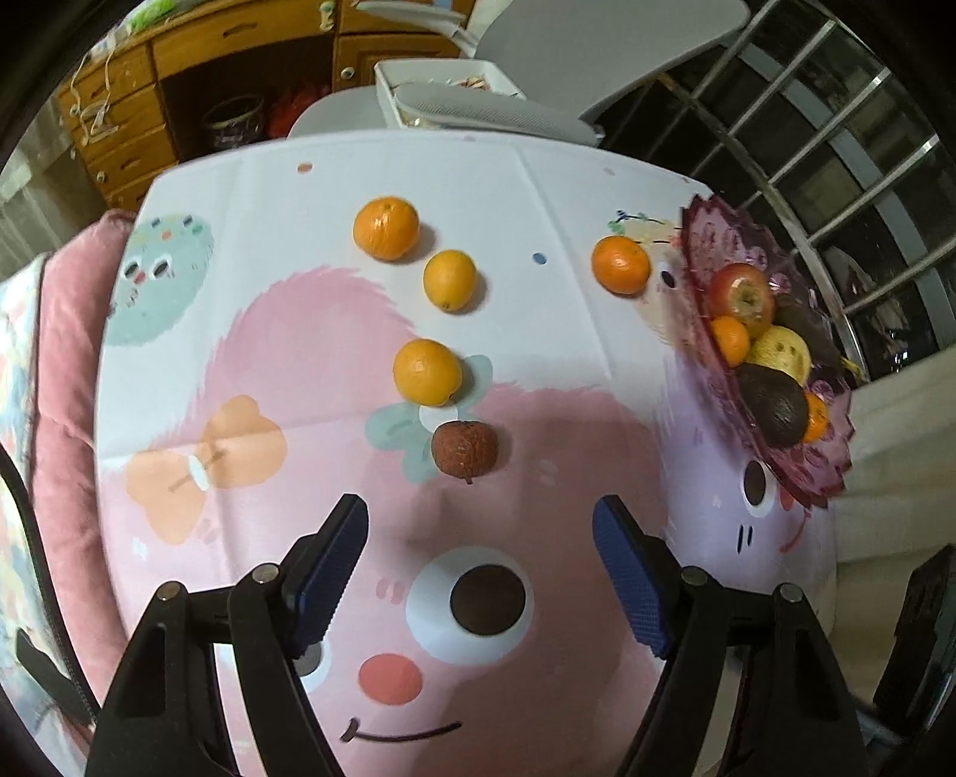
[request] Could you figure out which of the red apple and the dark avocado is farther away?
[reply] the red apple
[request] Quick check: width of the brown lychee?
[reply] 3.3 cm
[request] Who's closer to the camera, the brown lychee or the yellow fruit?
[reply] the brown lychee
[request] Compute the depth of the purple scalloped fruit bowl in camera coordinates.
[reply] 24.9 cm
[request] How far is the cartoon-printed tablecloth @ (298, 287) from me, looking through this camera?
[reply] 19.7 cm
